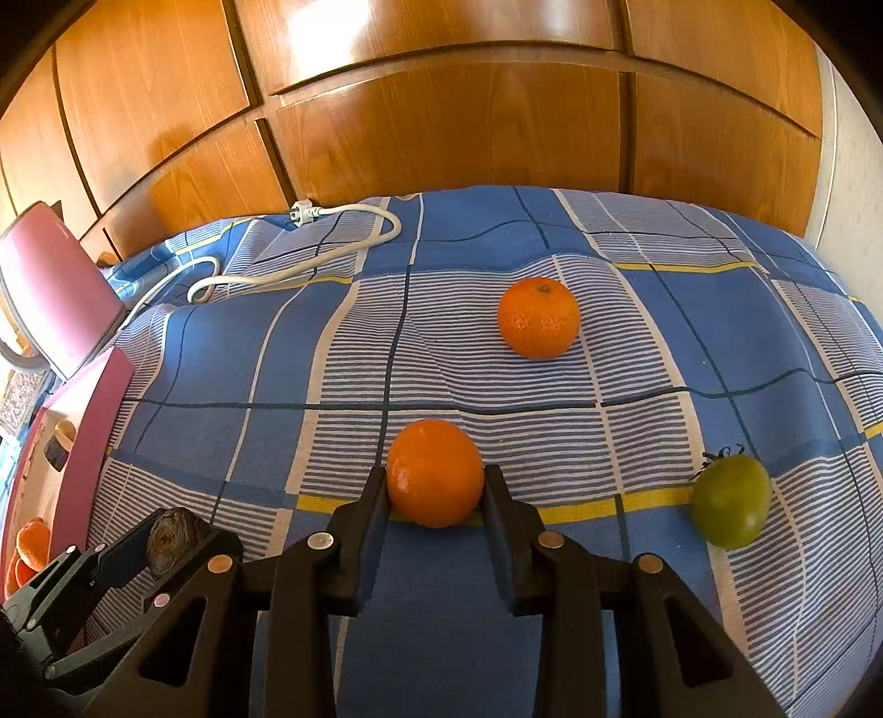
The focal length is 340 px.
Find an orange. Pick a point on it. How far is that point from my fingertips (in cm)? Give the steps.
Where the fingertips would meet: pixel (436, 478), depth ≈ 12.9 cm
Orange: pixel (434, 464), depth ≈ 10.3 cm
Forward = object depth - fingertip depth = 10.3 - 12.9 = -2.6 cm
Right of the fingertips ≈ -0.1 cm
Down from the fingertips ≈ -1.2 cm
Distance = √(forward² + right² + down²) = √((-2.6)² + (-0.1)² + (-1.2)²) = 2.9 cm
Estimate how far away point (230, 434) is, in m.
0.15
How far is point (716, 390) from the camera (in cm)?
12.4
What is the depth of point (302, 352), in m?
0.18
